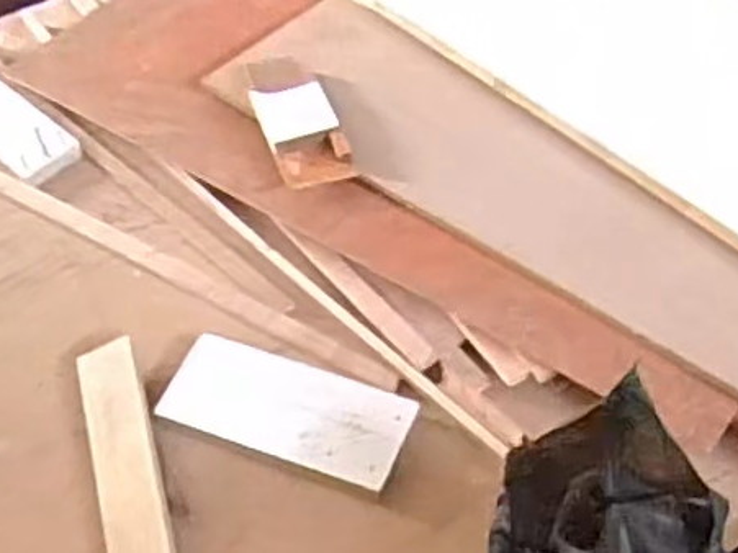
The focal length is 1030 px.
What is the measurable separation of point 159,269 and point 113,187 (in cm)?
11.5

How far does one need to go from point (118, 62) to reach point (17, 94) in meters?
0.112

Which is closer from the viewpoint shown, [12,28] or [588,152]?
[588,152]

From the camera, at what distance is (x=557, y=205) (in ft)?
3.088

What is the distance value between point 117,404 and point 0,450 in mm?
129

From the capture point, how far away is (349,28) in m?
1.051

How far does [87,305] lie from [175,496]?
0.236 meters

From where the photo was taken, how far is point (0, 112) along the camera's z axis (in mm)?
1099

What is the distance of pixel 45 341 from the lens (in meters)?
0.940

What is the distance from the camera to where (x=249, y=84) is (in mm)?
1035

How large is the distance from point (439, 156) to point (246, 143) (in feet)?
0.615

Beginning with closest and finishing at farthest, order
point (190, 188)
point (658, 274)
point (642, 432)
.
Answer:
point (642, 432) < point (658, 274) < point (190, 188)

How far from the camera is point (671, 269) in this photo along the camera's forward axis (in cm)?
87.9

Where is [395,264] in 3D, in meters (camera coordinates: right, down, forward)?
(0.023, -0.011, 0.899)

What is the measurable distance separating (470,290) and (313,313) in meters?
0.143

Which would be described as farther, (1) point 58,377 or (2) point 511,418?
(1) point 58,377

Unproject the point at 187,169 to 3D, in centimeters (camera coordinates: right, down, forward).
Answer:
(-17.7, -10.5, 101.1)

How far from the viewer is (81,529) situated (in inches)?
33.12

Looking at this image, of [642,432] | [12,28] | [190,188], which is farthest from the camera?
[12,28]

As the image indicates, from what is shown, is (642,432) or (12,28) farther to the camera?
(12,28)

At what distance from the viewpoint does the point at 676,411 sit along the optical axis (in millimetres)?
766

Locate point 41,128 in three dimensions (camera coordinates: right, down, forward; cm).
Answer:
(-33.8, -15.3, 107.6)

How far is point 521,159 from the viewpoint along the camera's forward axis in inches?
37.67
